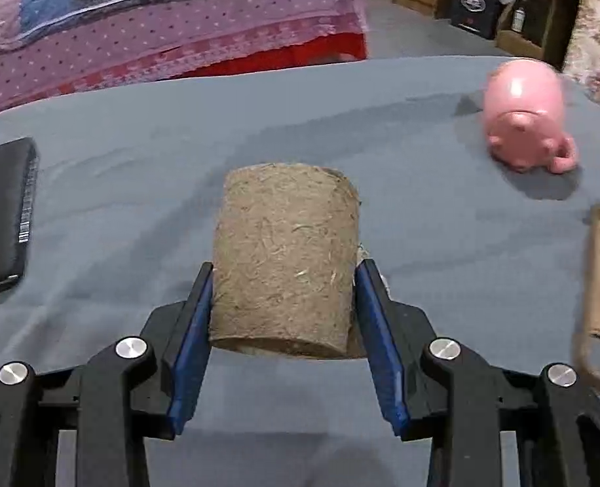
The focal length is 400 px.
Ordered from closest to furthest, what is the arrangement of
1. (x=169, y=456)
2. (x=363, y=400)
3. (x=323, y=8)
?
(x=169, y=456), (x=363, y=400), (x=323, y=8)

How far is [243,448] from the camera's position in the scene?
168 mm

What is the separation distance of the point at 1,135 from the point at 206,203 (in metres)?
0.240

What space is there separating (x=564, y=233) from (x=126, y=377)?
28.7 centimetres

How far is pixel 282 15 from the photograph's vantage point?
40.01 inches

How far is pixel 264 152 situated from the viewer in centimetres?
29.0

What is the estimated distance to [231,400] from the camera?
183 mm

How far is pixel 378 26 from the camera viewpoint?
1.855m

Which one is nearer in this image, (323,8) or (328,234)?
(328,234)

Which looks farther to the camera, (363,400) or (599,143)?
(599,143)

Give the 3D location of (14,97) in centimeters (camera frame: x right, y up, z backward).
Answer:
(-71.2, 33.2, -77.3)

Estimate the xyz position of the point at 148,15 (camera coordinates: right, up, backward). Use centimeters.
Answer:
(-37.7, 55.1, -83.1)

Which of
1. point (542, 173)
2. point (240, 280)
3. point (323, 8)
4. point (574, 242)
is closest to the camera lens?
point (240, 280)

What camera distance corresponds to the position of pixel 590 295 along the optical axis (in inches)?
8.27

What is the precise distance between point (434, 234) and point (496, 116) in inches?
4.50

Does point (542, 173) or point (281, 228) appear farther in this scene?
point (542, 173)

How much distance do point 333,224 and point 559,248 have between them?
8.48 inches

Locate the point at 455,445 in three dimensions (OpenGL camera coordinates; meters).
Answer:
(0.025, -0.033, -0.056)

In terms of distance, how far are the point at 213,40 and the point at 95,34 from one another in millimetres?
321

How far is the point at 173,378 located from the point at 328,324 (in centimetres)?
4.1

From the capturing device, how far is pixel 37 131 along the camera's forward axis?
310 millimetres

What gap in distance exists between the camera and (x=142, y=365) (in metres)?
0.074

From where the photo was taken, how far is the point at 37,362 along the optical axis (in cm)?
18.3
